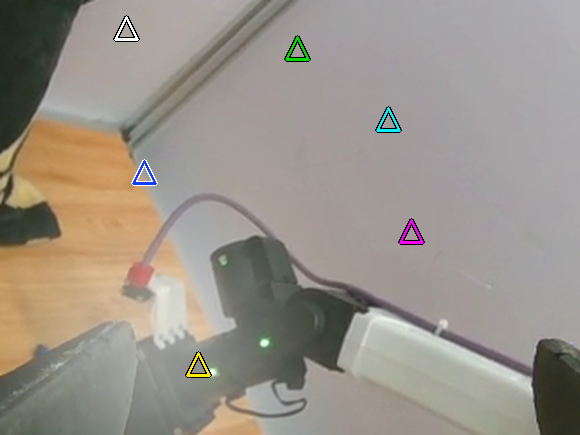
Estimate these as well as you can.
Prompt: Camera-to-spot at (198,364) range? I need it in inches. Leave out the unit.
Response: 23.9

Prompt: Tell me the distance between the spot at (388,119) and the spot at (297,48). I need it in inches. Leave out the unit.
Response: 6.6

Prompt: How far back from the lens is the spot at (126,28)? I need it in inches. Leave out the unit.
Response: 34.0

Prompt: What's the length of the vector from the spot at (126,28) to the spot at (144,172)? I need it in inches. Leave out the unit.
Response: 9.6

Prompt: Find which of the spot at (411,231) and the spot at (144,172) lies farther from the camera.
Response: spot at (144,172)

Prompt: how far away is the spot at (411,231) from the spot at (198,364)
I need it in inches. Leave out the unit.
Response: 13.5

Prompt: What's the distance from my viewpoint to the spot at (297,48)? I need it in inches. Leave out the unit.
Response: 36.4

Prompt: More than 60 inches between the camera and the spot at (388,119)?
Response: No.

